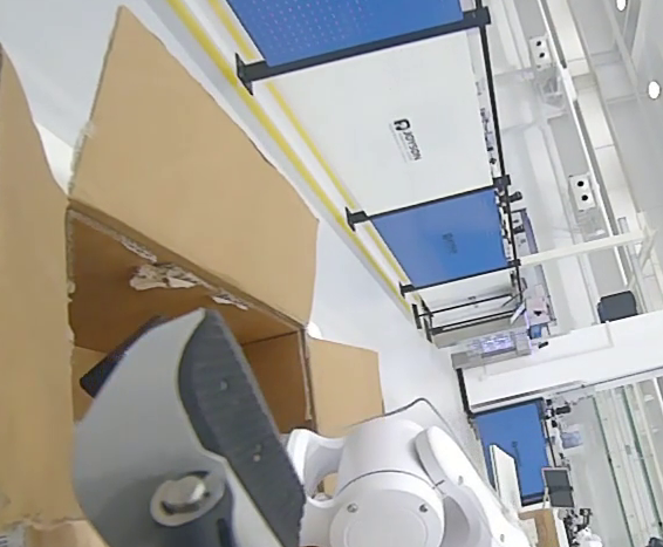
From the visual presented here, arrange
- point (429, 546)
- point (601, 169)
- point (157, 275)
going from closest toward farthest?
point (429, 546), point (157, 275), point (601, 169)

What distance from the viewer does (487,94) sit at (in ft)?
9.393

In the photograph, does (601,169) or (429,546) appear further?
(601,169)

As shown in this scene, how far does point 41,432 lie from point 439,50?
272.6 cm

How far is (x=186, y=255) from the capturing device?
0.412 m

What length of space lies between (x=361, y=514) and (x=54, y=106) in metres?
1.559

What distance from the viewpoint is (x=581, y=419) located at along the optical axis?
21.067ft

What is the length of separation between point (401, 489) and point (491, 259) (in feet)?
13.849

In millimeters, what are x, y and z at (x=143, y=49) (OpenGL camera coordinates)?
(-109, 133, -391)

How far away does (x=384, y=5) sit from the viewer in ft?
8.144

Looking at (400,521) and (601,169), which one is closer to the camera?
(400,521)

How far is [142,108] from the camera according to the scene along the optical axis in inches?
15.11

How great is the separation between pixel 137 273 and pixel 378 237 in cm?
377.5

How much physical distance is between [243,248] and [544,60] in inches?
285.22

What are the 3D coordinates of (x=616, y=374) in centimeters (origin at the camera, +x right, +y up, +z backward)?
(278.5, -98.5, -507.9)

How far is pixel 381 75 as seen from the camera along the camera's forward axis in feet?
9.235

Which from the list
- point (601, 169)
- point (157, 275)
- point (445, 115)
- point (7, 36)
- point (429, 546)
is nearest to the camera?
point (429, 546)

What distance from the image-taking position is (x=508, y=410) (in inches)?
229.87

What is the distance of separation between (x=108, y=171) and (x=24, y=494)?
199mm

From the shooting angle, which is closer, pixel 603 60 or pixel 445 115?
pixel 445 115

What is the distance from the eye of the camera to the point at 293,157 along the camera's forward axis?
3277mm

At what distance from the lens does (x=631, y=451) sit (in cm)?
612.0

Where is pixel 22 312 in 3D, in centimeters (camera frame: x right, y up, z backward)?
(-10.2, -1.4, -22.3)
